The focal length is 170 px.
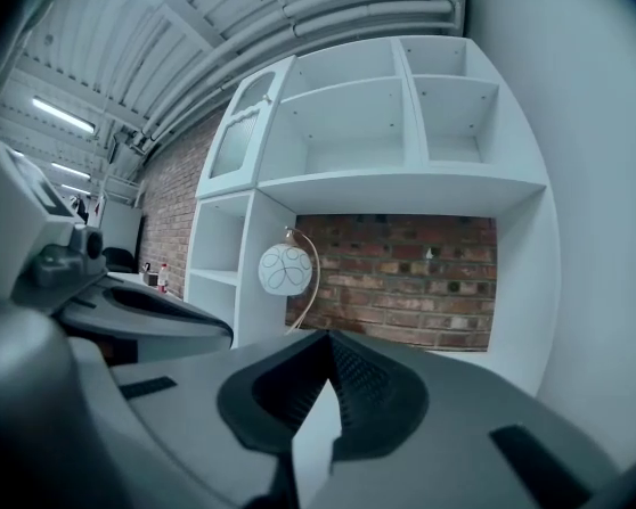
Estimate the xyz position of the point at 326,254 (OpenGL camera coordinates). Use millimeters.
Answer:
(32, 0, -659)

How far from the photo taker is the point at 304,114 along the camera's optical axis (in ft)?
1.613

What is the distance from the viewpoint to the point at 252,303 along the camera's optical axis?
45.7cm

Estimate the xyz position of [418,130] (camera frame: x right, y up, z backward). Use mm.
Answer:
(212, 266, -280)

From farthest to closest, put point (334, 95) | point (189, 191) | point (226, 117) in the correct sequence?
point (189, 191) → point (226, 117) → point (334, 95)

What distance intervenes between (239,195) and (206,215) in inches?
8.45

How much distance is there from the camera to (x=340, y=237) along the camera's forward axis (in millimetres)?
642

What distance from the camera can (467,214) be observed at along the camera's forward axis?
0.402 metres

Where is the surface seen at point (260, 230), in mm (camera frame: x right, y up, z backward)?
(-161, 66, -468)

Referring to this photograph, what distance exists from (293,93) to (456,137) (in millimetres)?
629

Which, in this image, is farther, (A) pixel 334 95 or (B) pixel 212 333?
(A) pixel 334 95

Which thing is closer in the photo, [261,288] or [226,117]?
[261,288]

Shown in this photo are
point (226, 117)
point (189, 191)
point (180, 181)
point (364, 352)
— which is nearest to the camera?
point (364, 352)

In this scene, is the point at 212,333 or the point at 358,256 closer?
the point at 212,333

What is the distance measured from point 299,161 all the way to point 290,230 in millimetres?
345

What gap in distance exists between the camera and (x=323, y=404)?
32.0cm

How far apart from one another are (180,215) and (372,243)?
1482mm

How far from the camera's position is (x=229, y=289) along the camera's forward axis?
68.4 cm

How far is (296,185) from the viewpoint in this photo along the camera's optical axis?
0.398 m

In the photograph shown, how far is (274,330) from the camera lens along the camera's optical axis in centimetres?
55.0

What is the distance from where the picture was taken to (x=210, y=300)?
1.968 feet

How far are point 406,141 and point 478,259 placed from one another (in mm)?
447

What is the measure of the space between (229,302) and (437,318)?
0.792 m
